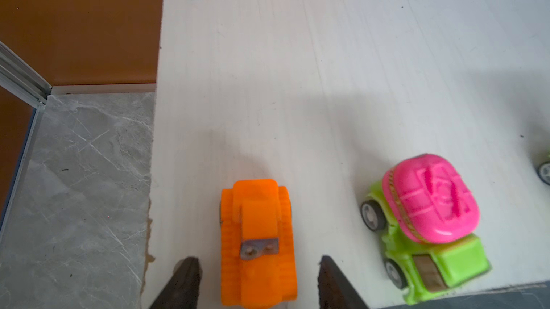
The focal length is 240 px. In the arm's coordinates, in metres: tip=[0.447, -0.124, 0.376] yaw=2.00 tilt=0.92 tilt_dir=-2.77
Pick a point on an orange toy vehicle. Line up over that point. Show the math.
Orange toy vehicle: at (258, 220)
Spot straight below the gripper: (256, 271)
Error right in the picture: about -0.001 m
Error up in the picture: about 0.016 m
Picture right, in the arm's axes = (cos(yaw), sin(yaw)) = (cos(2.00), sin(2.00)) = (-0.416, 0.909)
Picture up, in the arm's axes = (-sin(yaw), cos(yaw)) = (-0.909, -0.416)
Move = error right * picture right + error up * picture up = -0.001 * (-0.416, 0.909) + 0.016 * (-0.909, -0.416) = (-0.014, -0.008) m
Goal = tip + move = (0.447, -0.124) + (-0.014, -0.008) = (0.433, -0.132) m
Distance to move = sqrt((-0.014)^2 + (-0.008)^2) = 0.016 m
Lined up before moving (within 0.02 m)? 0.016 < 0.02, so yes
